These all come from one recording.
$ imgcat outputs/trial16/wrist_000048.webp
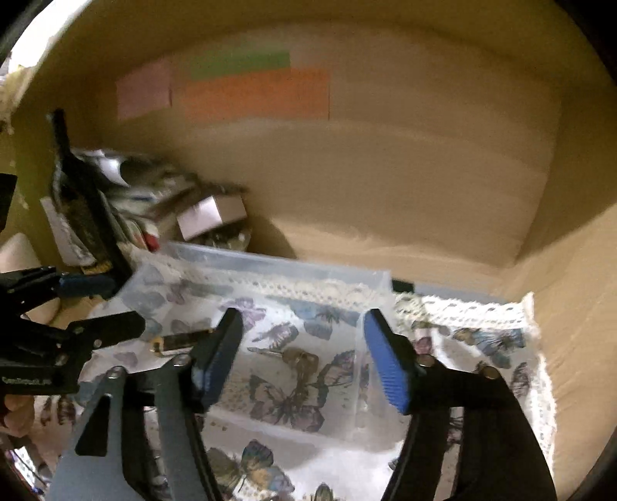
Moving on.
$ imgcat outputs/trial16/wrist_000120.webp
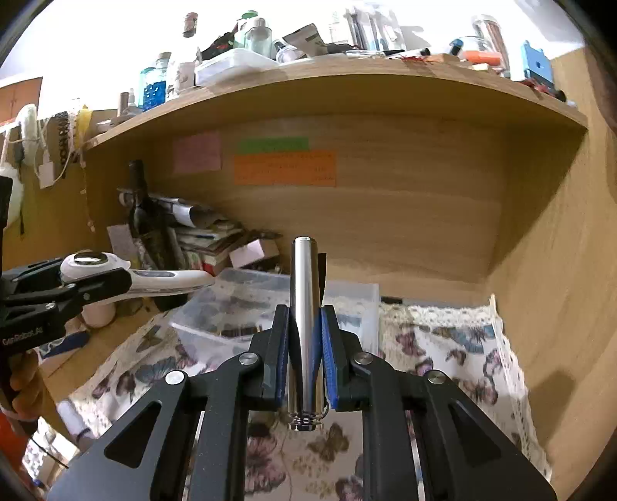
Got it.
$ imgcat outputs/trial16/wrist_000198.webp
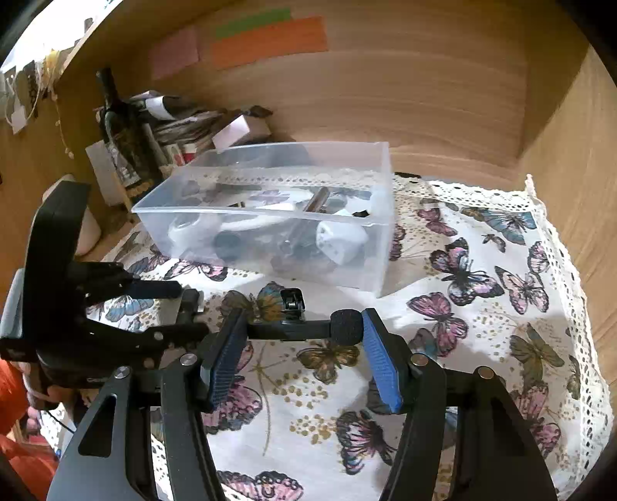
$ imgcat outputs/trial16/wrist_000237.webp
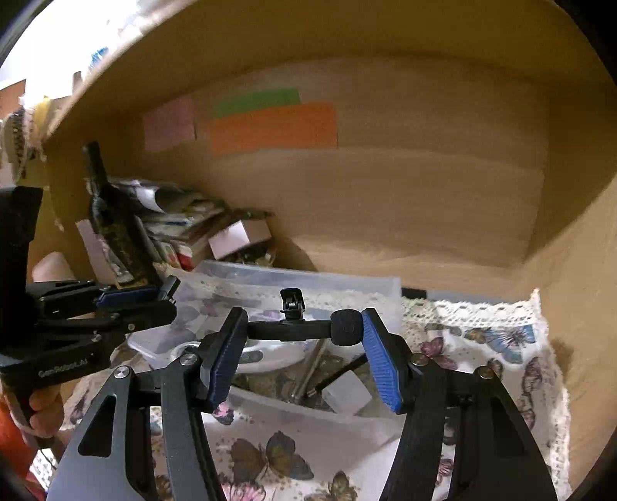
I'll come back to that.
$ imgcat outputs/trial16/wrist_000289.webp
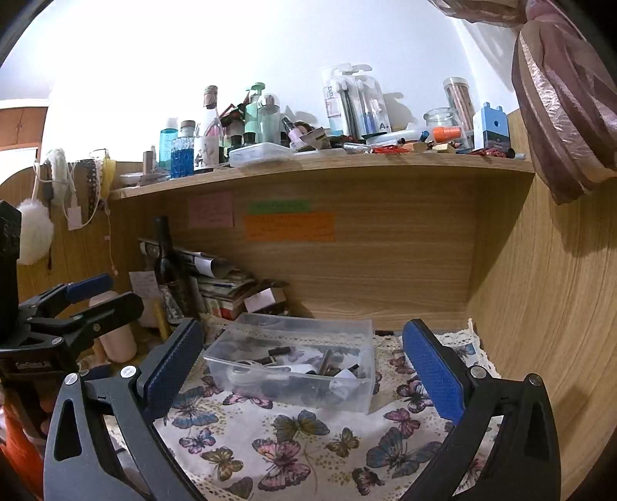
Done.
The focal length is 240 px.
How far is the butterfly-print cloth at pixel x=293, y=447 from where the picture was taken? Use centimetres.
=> About 23.4 cm
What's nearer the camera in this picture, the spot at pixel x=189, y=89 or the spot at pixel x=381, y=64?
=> The spot at pixel x=381, y=64
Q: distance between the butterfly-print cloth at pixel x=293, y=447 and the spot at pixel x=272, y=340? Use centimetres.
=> About 26.2 cm
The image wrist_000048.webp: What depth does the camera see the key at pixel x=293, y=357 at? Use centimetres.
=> About 22.7 cm
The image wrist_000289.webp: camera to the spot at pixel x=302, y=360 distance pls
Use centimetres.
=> About 42.4 cm
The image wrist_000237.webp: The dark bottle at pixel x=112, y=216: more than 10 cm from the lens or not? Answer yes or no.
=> Yes
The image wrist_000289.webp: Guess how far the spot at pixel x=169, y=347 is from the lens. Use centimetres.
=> About 8.2 cm
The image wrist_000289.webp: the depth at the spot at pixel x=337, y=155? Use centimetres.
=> About 25.8 cm
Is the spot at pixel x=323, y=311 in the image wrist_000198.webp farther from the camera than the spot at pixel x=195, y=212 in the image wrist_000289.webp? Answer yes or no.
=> No
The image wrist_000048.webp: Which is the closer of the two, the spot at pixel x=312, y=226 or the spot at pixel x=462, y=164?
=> The spot at pixel x=462, y=164
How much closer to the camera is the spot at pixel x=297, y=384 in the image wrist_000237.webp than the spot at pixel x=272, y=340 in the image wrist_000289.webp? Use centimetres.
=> 26.0 cm
